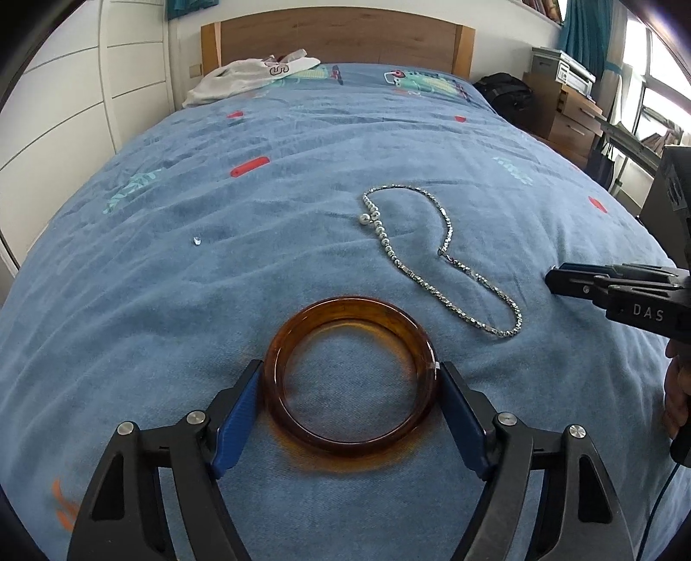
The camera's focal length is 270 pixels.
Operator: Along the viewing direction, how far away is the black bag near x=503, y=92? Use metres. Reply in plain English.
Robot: The black bag near x=503, y=92 lies at roughly 0.990 m from the camera.
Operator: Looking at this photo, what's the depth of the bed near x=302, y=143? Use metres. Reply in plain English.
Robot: Along the camera's viewing axis, the bed near x=302, y=143 is 0.287 m out.
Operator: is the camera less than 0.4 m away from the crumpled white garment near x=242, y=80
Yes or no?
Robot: no
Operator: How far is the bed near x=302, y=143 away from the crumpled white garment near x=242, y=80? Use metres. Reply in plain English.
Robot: The bed near x=302, y=143 and the crumpled white garment near x=242, y=80 are 0.930 m apart.
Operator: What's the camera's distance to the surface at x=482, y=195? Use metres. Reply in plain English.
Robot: The z-distance from the camera to the surface at x=482, y=195 is 0.224 m.
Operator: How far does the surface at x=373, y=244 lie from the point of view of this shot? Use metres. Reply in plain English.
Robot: The distance between the lens and the surface at x=373, y=244 is 0.165 m.
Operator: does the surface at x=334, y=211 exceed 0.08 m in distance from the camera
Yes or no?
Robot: yes
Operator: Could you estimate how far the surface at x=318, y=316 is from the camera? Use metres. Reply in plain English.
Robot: The picture puts the surface at x=318, y=316 at a depth of 0.124 m.
